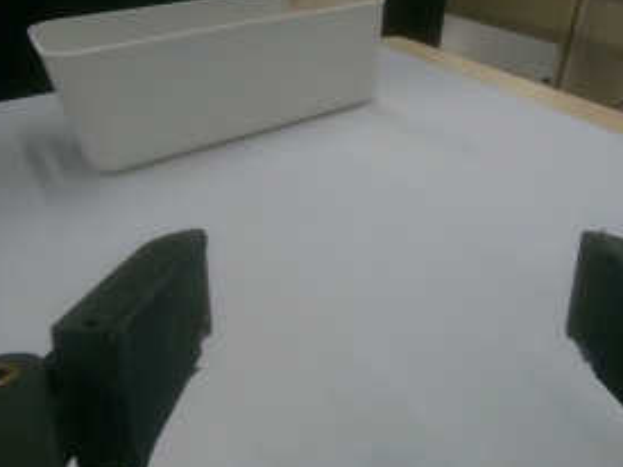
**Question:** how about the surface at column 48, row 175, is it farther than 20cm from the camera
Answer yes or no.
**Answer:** Yes.

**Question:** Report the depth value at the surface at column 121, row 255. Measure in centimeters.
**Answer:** Around 30.4cm.

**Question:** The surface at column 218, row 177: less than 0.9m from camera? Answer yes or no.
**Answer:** Yes.

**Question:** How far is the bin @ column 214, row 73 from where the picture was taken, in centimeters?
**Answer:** Roughly 37.2cm from the viewpoint.

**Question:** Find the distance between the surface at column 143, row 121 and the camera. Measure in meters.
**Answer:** That's 0.366m.

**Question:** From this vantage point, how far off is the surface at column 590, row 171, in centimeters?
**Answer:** 35.7cm from the camera.

